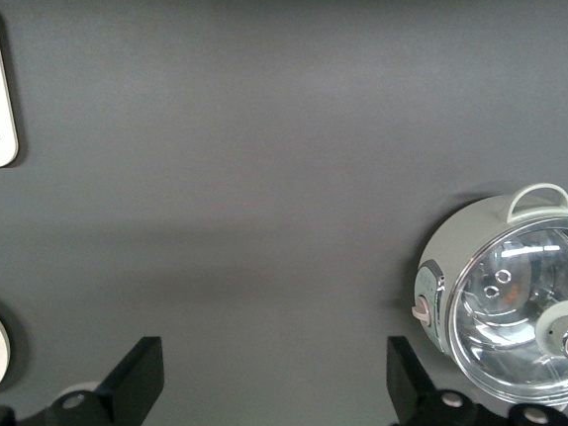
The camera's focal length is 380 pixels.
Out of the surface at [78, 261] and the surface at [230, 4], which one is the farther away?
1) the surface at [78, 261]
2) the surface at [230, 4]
1
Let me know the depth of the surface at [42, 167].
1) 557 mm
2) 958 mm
1
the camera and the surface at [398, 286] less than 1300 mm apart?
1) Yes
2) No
1
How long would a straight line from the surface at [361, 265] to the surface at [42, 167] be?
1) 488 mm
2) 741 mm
1
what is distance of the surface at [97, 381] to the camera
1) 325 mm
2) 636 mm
2
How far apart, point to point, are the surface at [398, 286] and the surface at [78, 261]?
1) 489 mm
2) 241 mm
1
